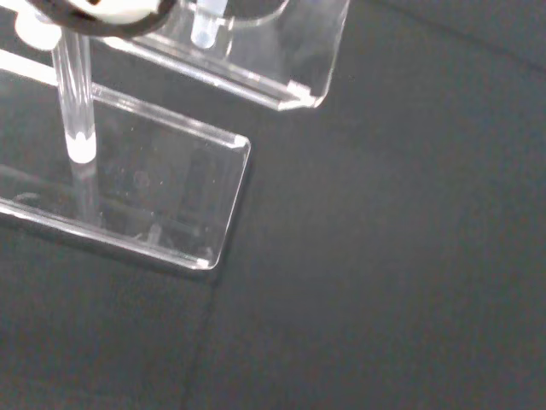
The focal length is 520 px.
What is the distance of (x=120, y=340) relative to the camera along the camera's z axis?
299 mm

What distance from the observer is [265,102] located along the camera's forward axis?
161 millimetres

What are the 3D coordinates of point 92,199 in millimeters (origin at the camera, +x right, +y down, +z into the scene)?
(-111, -4, 319)

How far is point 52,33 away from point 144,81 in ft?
0.61

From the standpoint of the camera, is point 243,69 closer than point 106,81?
Yes

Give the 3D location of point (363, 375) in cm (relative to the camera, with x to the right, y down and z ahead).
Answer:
(5.6, 10.8, 33.5)

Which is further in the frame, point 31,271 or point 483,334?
point 483,334

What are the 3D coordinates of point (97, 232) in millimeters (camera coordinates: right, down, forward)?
(-106, 16, 314)

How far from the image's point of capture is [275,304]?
33.3 cm

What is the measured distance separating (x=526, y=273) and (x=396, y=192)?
0.12 m

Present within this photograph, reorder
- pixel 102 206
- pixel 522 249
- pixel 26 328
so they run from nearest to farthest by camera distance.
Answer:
pixel 26 328
pixel 102 206
pixel 522 249

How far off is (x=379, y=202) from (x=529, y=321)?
141mm

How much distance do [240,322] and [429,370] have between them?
0.13 meters

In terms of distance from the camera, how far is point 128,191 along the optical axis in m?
0.33

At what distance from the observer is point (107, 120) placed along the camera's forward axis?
34.0 cm

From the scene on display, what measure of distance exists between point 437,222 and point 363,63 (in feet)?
0.46

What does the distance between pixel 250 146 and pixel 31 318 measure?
17.4 centimetres

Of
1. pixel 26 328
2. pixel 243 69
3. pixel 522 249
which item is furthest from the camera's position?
pixel 522 249

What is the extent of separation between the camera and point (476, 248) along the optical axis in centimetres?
39.5

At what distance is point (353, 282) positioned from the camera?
13.97 inches

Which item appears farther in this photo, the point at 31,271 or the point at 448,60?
the point at 448,60

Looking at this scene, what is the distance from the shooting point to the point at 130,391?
0.29 m

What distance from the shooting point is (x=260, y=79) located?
15.6 cm
